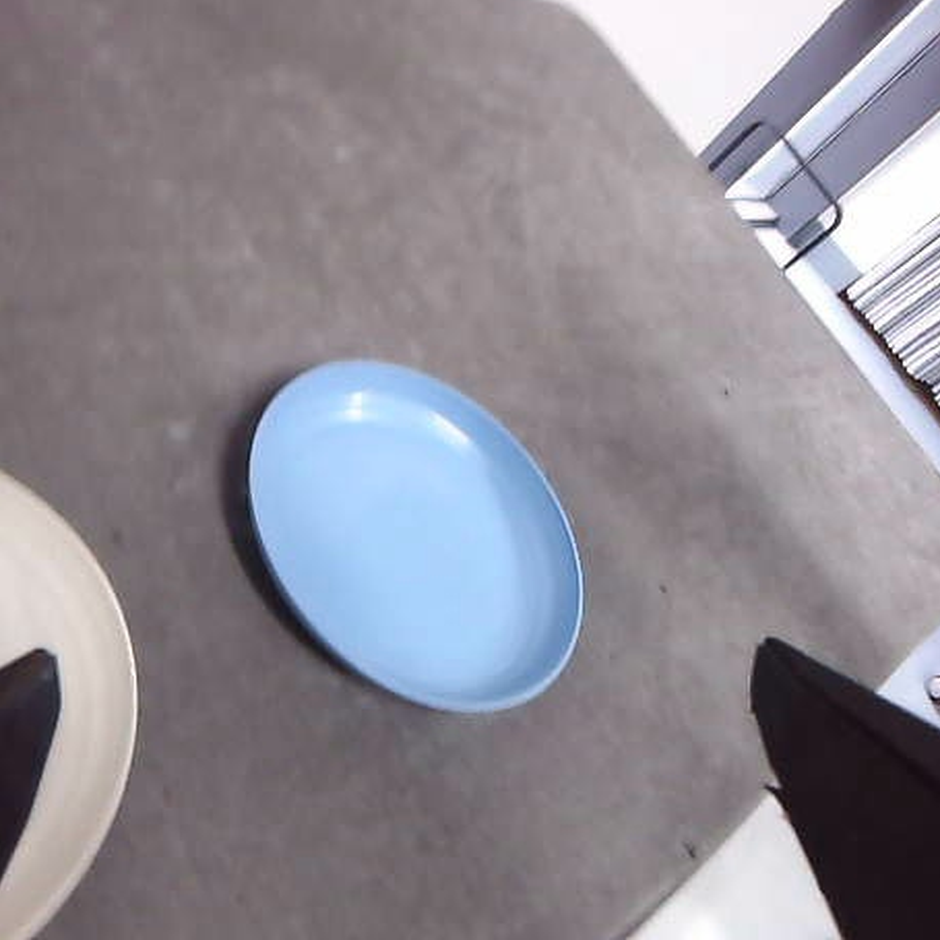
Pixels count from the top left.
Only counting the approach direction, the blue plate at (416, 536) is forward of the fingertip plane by 342 mm.
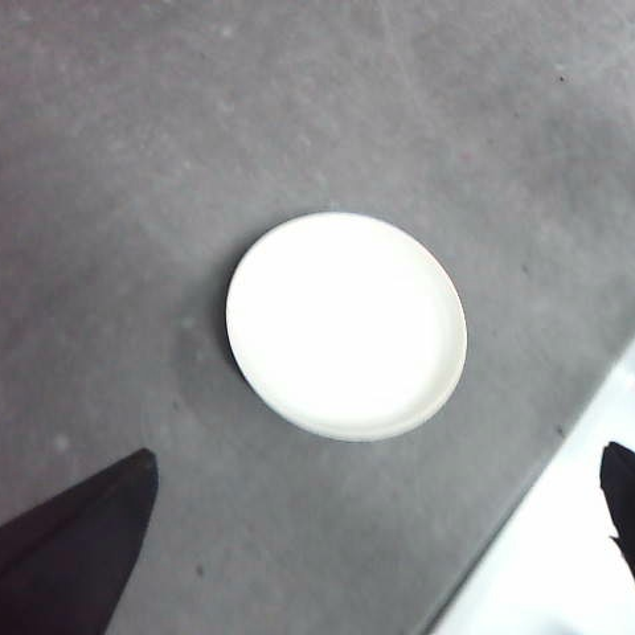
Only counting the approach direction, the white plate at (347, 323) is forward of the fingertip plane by 379 mm.
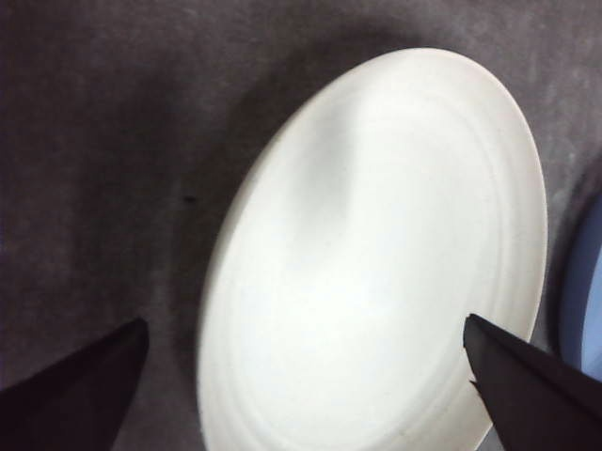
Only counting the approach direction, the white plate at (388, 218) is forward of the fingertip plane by 78 mm.
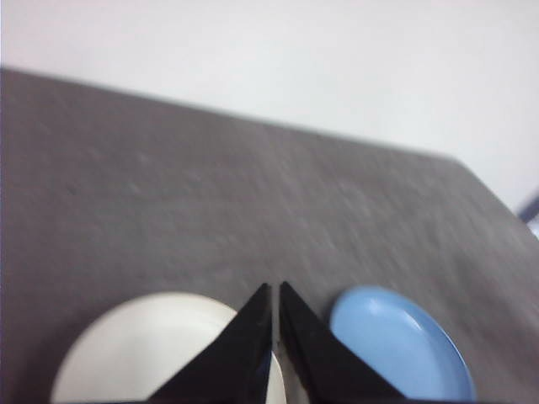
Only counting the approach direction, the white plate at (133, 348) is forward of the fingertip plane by 192 mm.
